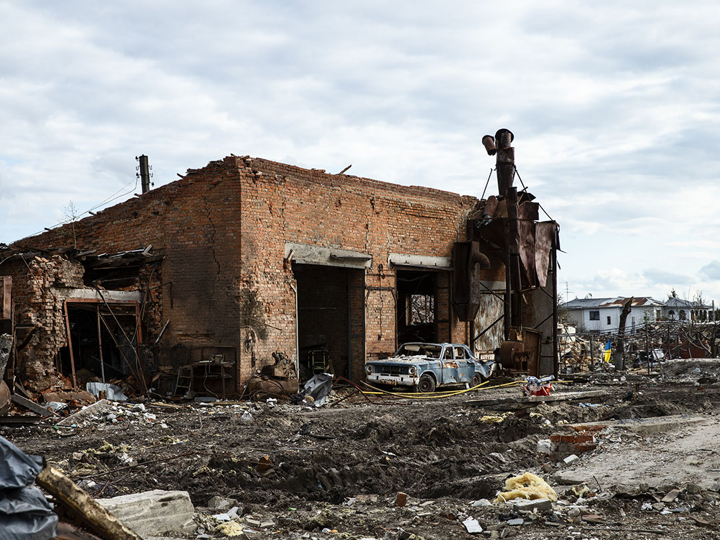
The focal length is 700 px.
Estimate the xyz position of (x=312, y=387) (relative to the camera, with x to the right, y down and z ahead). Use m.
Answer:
(-1.15, 2.86, 16.99)

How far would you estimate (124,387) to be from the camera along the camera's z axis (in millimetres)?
16185

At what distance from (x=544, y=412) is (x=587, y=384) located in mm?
10270

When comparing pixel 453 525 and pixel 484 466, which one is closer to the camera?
pixel 453 525

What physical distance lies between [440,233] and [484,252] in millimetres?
2396

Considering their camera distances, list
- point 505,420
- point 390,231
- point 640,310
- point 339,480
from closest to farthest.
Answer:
point 339,480, point 505,420, point 390,231, point 640,310

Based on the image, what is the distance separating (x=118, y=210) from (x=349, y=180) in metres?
6.62

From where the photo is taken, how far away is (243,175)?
17.5 m

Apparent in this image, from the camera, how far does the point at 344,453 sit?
934cm

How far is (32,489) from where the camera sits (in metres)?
4.08

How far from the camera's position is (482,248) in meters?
24.6

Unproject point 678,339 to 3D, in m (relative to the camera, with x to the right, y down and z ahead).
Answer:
(16.36, 3.55, 36.09)

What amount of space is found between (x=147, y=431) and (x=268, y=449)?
9.19 ft

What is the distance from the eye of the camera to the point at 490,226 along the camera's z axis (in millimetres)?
23760

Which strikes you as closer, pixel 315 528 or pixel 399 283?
pixel 315 528

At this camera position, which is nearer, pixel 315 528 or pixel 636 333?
pixel 315 528

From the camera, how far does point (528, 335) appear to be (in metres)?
23.3

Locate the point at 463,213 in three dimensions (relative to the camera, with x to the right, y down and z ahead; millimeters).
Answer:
(3568, -1936, 24065)

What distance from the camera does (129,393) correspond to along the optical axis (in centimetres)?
1636

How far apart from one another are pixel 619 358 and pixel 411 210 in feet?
41.0

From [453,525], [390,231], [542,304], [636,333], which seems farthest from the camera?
[636,333]

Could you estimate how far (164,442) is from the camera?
10.5m

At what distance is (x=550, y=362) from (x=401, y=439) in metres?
15.6
